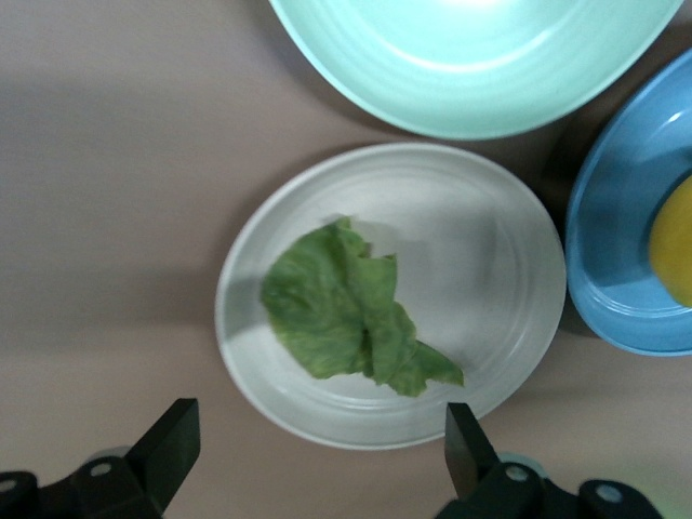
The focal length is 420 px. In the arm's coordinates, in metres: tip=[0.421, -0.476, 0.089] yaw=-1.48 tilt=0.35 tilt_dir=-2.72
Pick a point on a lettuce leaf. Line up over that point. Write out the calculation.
Lettuce leaf: pixel (346, 315)
Going straight down, the gripper lands at: (313, 317)
Gap right in the image: about 0.018 m
Gap up in the image: about 0.001 m
Image right, in the arm's axes = (cos(yaw), sin(yaw)) = (cos(-1.48), sin(-1.48)) = (0.091, -0.996)
Image up, in the arm's axes = (-sin(yaw), cos(yaw)) = (0.996, 0.091)
Move = gap right * image right + gap up * image up = 0.018 * (0.091, -0.996) + 0.001 * (0.996, 0.091) = (0.003, -0.018) m
New position = tip + move = (0.421, -0.476) + (0.003, -0.018) = (0.424, -0.494) m
Distance to move = sqrt(0.003^2 + (-0.018)^2) = 0.018 m
Lined up already (within 0.02 m)? 0.018 < 0.02, so yes
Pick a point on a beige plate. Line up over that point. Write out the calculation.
Beige plate: pixel (487, 260)
Going straight down, the gripper lands at: (313, 317)
Gap right in the image: about 0.105 m
Gap up in the image: about 0.023 m
Image right, in the arm's axes = (cos(yaw), sin(yaw)) = (cos(-1.48), sin(-1.48)) = (0.091, -0.996)
Image up, in the arm's axes = (-sin(yaw), cos(yaw)) = (0.996, 0.091)
Move = gap right * image right + gap up * image up = 0.105 * (0.091, -0.996) + 0.023 * (0.996, 0.091) = (0.032, -0.102) m
New position = tip + move = (0.421, -0.476) + (0.032, -0.102) = (0.453, -0.578) m
Distance to move = sqrt(0.032^2 + (-0.102)^2) = 0.107 m
Lined up already (within 0.02 m)? 0.107 >= 0.02, so no
